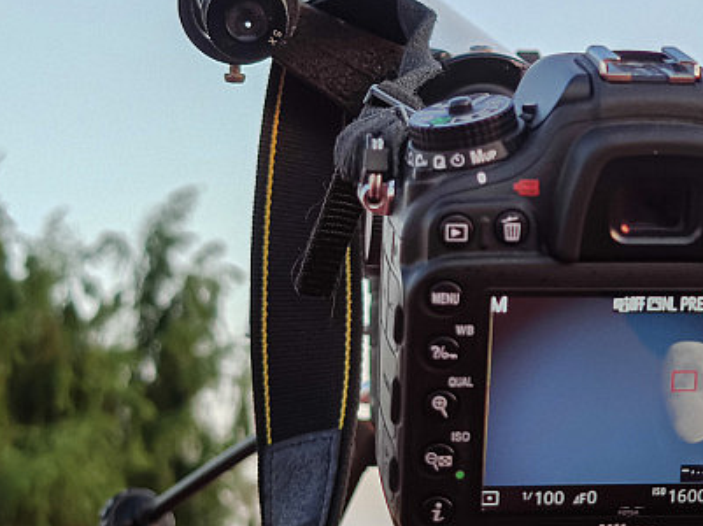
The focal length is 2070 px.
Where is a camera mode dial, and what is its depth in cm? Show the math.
Position in the image: (461, 132)
Opposite edges: (407, 149), (516, 116)
Size in pixels = sqrt((516 - 407)^2 + (149 - 116)^2) = 114 px
Actual size: about 2.4 cm
Depth = focal length * actual size / size in pixels = 2070 * 2.4 / 114 = 43.6 cm
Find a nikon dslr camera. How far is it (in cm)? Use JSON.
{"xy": [677, 316], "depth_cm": 44.0}
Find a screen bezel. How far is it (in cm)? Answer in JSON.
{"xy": [637, 490], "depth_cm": 44.7}
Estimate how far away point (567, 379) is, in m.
0.441
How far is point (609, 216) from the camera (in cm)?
43.8
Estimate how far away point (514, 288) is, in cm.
43.6
